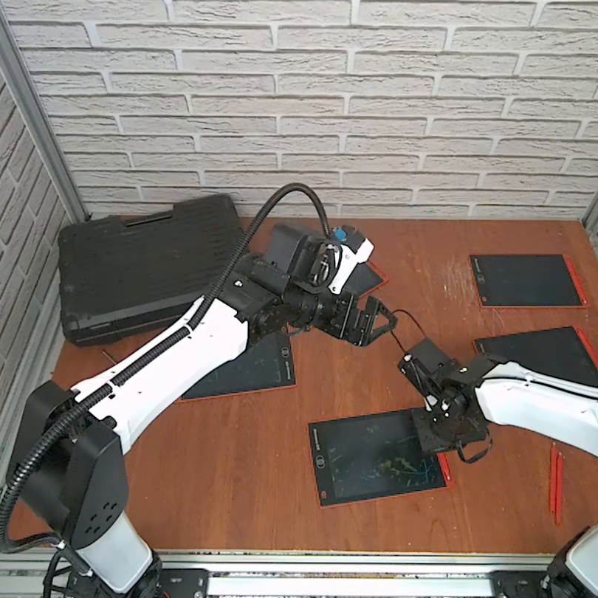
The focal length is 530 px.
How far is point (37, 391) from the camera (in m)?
0.461
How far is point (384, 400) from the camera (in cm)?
95.4
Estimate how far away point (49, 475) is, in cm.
46.7
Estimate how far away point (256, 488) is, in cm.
85.6
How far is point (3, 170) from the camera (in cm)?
95.9
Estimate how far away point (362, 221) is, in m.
1.241
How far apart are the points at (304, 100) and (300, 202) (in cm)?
26.4
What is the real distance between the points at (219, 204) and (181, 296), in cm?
25.1
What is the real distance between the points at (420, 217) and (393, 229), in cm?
8.4
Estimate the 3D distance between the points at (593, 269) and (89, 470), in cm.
109.0
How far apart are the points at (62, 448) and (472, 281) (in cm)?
85.9
